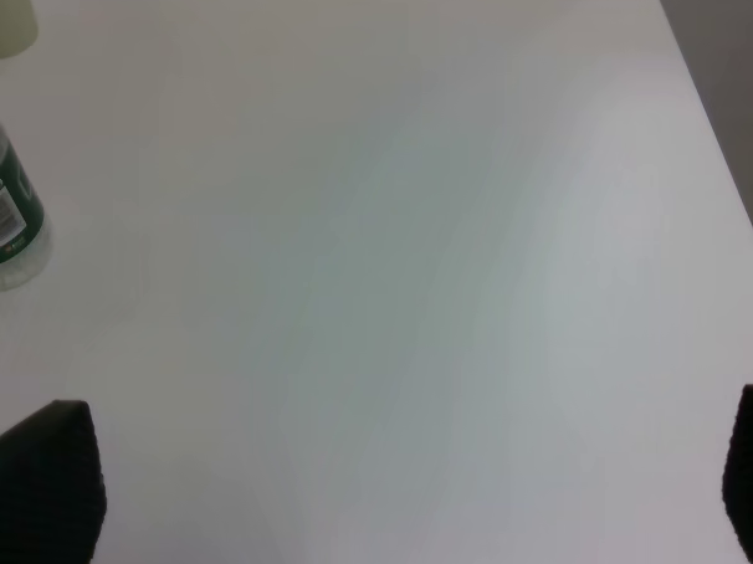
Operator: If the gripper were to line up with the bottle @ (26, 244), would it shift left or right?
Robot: Left
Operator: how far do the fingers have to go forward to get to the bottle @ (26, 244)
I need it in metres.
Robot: 0.277 m
